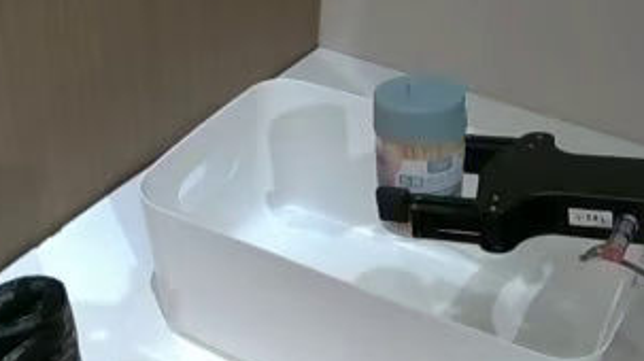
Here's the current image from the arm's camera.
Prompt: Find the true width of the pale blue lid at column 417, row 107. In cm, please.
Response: 4.7

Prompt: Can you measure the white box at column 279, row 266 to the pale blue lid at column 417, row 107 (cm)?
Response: 12.6

